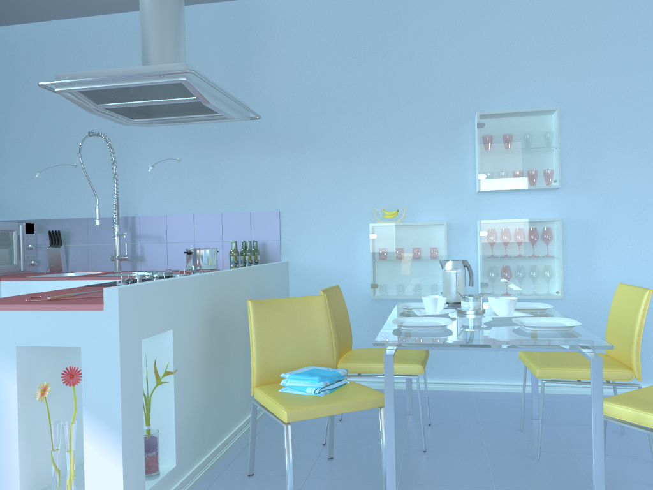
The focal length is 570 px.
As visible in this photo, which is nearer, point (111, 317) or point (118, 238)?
point (111, 317)

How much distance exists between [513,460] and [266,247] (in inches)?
76.8

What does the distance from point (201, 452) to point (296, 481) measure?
1.31 feet

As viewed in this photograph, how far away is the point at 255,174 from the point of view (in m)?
3.66

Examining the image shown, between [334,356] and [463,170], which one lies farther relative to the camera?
[463,170]

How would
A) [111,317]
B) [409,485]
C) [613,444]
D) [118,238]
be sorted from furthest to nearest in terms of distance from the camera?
1. [118,238]
2. [613,444]
3. [409,485]
4. [111,317]

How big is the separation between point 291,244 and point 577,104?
1897mm

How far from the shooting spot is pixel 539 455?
233cm

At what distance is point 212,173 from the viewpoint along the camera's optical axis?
3.72 metres

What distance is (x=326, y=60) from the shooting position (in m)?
3.56

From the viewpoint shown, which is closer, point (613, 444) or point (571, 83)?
point (613, 444)

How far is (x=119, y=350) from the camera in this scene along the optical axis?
170 cm

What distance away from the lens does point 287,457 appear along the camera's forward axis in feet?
6.06

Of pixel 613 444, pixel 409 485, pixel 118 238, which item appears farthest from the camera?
pixel 118 238

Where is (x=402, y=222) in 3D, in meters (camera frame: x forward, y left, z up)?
(3.32, -0.45, 0.13)

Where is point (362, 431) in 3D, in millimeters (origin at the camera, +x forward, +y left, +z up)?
(2735, -174, -902)

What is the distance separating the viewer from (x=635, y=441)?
2.52m

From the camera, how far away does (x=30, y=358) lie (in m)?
1.82

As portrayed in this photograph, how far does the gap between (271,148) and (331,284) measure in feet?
3.11

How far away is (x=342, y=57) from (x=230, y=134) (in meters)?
0.87

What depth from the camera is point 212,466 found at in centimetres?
232

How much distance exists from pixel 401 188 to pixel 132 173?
1.82 m

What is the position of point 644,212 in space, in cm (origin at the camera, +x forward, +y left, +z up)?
(322, -181, 19)
